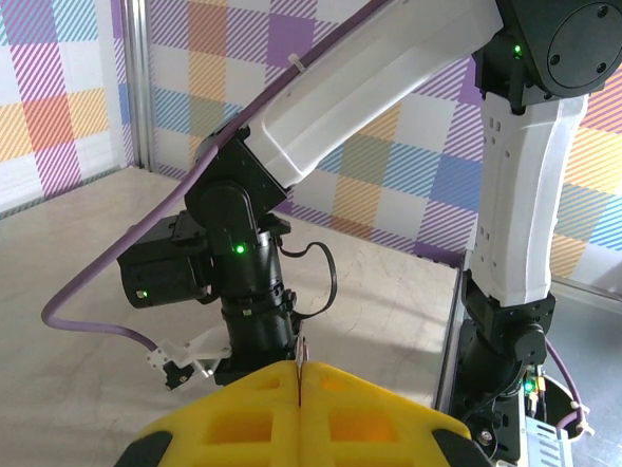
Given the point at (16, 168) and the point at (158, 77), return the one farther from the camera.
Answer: point at (158, 77)
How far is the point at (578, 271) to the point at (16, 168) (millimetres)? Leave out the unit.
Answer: 978
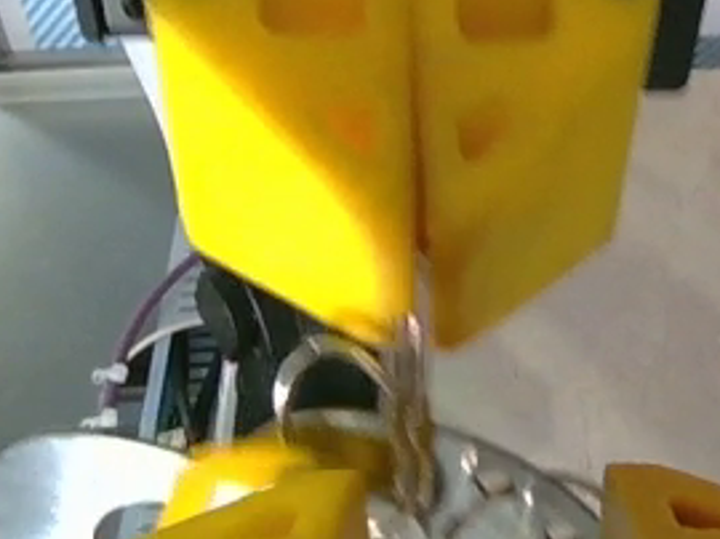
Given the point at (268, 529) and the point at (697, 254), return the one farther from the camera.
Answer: point at (697, 254)
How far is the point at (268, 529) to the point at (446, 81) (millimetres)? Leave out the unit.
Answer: 40
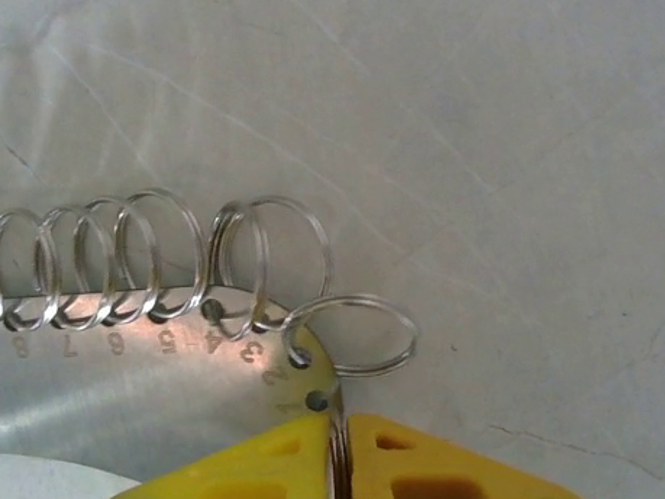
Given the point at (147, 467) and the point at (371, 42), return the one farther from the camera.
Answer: point at (147, 467)
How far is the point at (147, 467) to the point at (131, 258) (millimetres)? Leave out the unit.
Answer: 43
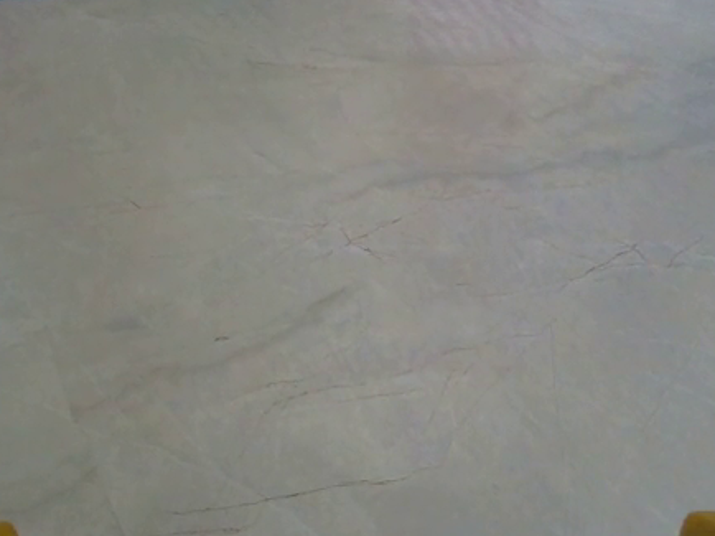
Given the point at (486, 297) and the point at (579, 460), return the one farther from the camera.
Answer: point at (486, 297)
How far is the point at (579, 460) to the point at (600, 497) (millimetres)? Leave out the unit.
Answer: 11
